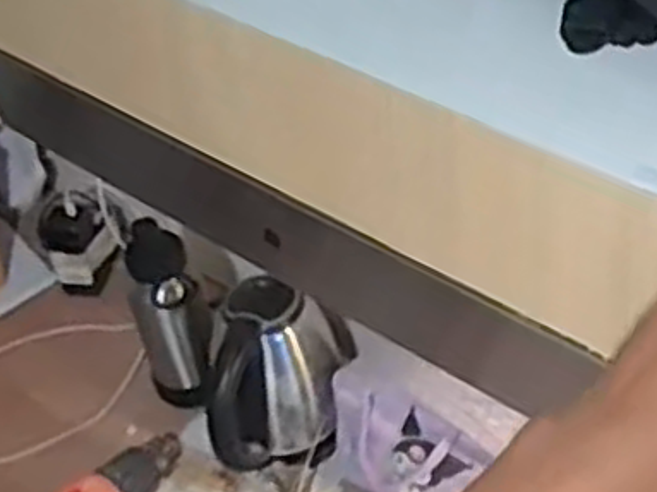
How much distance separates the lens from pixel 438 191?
56.6cm

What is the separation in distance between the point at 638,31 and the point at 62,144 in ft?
2.347

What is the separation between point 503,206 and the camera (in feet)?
1.772

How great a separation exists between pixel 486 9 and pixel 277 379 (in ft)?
2.359

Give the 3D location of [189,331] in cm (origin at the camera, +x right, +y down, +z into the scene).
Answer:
(-15.8, 9.9, 130.1)

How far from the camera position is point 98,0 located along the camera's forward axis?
0.716 meters

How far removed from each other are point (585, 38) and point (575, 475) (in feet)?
0.852

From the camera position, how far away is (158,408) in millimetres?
1399

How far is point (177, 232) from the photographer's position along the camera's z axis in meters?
1.305

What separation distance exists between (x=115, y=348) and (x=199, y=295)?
22.3 cm

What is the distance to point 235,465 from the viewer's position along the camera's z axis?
1.269m

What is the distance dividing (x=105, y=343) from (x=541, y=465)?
3.704ft

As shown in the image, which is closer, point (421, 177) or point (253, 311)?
point (421, 177)

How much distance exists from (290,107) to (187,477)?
0.817m

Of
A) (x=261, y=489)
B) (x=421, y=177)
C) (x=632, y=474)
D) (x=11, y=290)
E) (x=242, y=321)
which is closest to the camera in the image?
(x=632, y=474)

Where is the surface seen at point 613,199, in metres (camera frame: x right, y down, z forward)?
(0.126, -0.021, 0.479)

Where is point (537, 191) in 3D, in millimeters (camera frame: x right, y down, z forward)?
(99, -26, 516)

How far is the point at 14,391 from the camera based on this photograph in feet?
4.620

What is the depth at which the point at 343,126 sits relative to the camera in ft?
1.931

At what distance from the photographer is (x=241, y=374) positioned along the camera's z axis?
118.3cm

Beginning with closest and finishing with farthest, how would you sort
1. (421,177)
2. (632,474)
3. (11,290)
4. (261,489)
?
(632,474)
(421,177)
(261,489)
(11,290)

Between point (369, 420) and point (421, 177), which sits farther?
point (369, 420)
